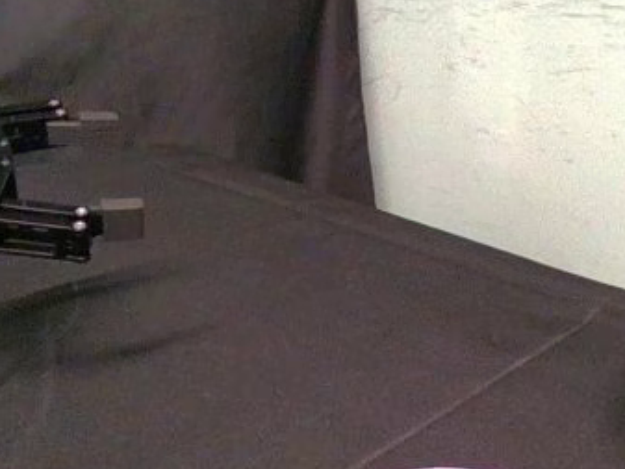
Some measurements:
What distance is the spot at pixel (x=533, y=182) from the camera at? About 825 mm
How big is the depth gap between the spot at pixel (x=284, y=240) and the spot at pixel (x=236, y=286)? About 74 mm
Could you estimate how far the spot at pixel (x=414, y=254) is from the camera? About 520 mm
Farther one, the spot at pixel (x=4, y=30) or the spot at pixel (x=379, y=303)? The spot at pixel (x=4, y=30)
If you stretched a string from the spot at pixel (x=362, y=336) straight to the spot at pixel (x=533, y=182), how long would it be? About 484 mm
